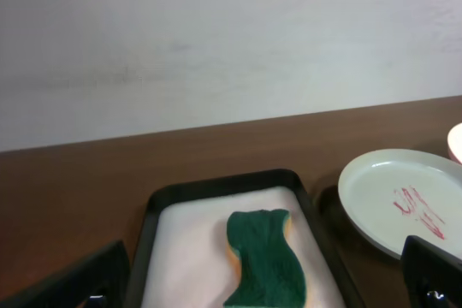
Question: how far r the fingers from the pale round shallow plate at pixel [411, 193]
Report lengths in inches.
Answer: 12.7 inches

Question: Looking at the wrist camera feed, what's the up/down separation between the green sponge and the gripper's pointing line (inches)?
Answer: 5.3 inches down

Question: how far ahead of the gripper tips is the green sponge along its axis
Report lengths in inches.
Answer: 3.9 inches

Question: How far to the side of the end effector does the green sponge lie (inches)?
Answer: 0.2 inches right

